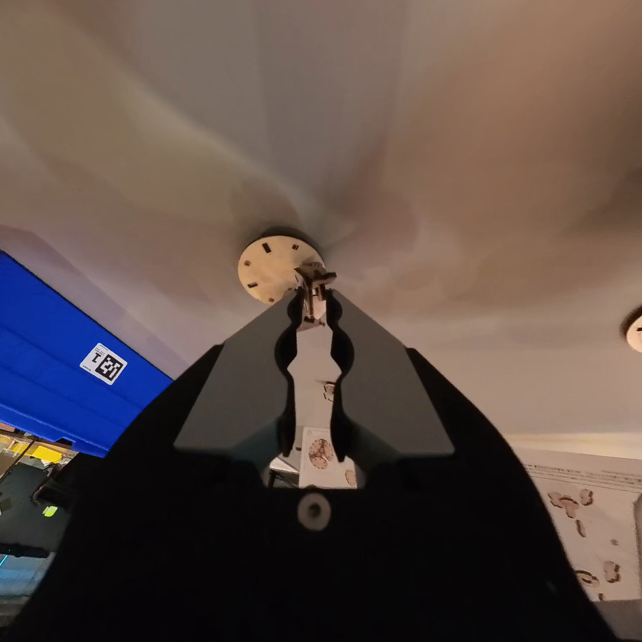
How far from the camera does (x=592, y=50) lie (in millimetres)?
83

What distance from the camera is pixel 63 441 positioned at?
8.660ft

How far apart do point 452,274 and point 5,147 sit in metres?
0.262

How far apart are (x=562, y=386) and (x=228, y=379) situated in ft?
0.764

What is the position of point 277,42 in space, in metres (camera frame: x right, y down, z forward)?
(-0.015, -0.098, 0.097)

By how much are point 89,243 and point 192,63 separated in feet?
0.533

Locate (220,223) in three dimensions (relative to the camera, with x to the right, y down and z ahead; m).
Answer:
(-0.059, -0.057, 0.163)

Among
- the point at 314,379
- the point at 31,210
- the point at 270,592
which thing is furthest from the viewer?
the point at 314,379

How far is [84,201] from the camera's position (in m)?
0.173

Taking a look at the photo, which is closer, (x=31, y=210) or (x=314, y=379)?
(x=31, y=210)

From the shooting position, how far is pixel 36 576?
14.409 ft

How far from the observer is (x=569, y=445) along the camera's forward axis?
263mm

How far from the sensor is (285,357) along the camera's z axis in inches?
3.92

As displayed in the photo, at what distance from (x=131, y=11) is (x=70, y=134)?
75 mm

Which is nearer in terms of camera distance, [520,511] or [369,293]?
[520,511]

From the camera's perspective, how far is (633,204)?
110 millimetres

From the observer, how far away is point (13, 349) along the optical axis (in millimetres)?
243

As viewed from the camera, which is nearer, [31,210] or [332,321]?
[332,321]

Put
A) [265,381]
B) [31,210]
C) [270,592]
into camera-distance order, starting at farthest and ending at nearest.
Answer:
[31,210] → [265,381] → [270,592]

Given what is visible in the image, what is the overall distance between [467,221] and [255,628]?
14.7 cm

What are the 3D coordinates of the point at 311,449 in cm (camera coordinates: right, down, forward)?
(-1.4, 17.3, 38.4)

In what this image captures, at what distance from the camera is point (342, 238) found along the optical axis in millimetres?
152

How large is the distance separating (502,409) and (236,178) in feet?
0.874
